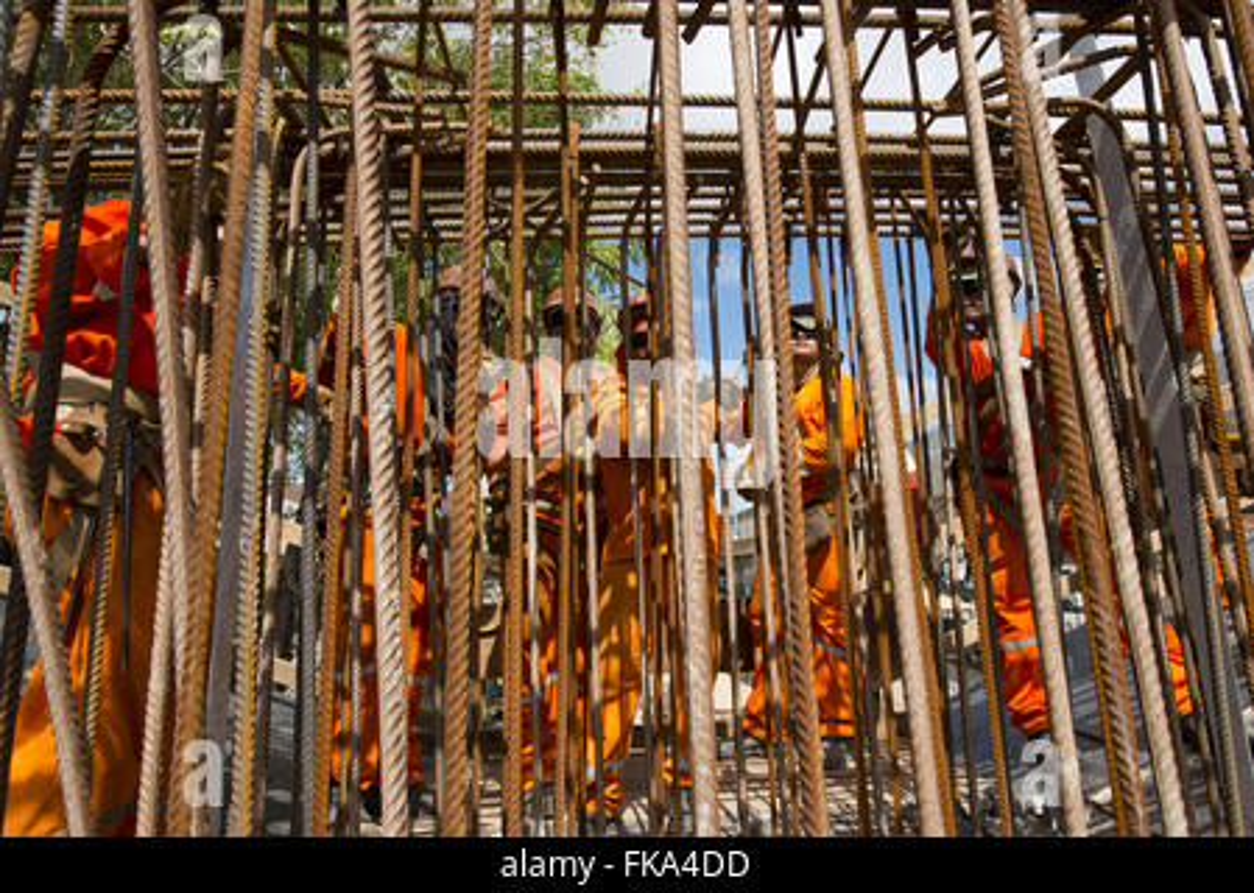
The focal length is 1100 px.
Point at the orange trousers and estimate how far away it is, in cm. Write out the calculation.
Position in the image: (372, 673)
Endpoints: (367, 785), (370, 526)
Span in pixels = sqrt((370 - 367)^2 + (785 - 526)^2) = 259 px
Real span ≈ 81.3 cm
Depth = focal length * real span / span in pixels = 1100 * 81.3 / 259 = 345.3 cm
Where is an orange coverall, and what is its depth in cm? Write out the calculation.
Position in the image: (543, 556)
Endpoints: (543, 355), (548, 779)
Span in pixels = sqrt((548 - 543)^2 + (779 - 355)^2) = 424 px
Real span ≈ 130.7 cm
Depth = focal length * real span / span in pixels = 1100 * 130.7 / 424 = 339.1 cm
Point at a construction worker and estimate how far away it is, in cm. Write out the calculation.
Position in the image: (420, 562)
Endpoints: (375, 819), (453, 266)
Span in pixels = sqrt((453 - 375)^2 + (819 - 266)^2) = 558 px
Real span ≈ 190.9 cm
Depth = focal length * real span / span in pixels = 1100 * 190.9 / 558 = 376.3 cm
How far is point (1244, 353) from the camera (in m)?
1.687
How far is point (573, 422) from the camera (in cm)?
251.1
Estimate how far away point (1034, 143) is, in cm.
161.7
